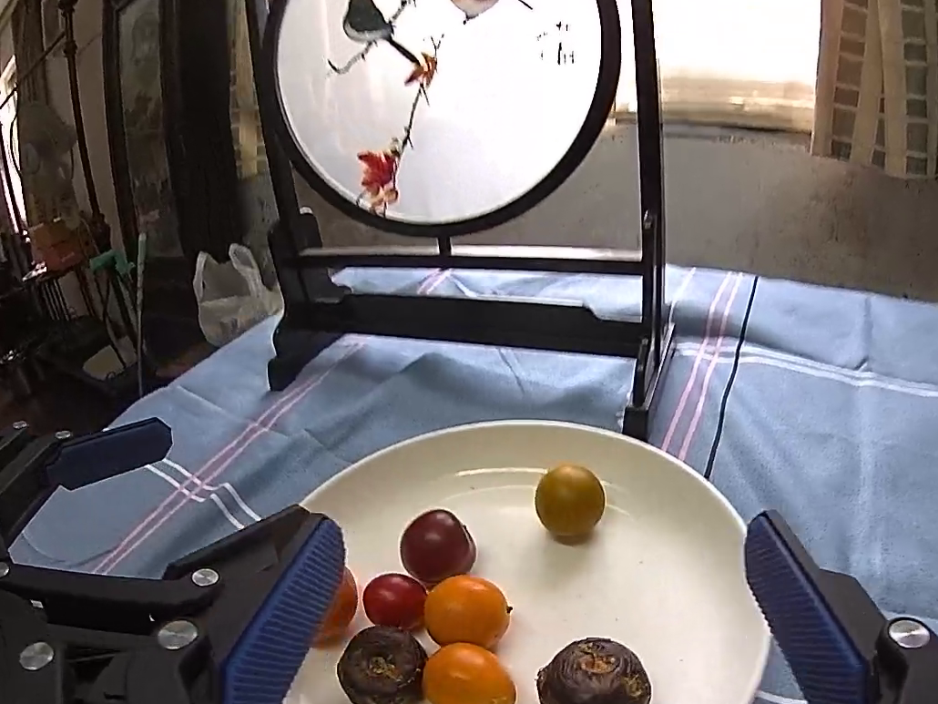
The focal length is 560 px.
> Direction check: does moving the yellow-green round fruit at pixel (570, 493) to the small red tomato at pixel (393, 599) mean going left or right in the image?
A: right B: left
B
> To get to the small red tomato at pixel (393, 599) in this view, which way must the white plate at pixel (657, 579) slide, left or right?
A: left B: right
A
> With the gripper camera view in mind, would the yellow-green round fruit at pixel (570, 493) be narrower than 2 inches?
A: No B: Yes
B
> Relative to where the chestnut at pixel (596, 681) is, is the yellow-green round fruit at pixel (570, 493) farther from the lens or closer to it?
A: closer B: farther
B
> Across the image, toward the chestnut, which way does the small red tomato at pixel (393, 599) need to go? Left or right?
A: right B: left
A
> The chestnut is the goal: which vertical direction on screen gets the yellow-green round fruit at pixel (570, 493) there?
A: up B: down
B
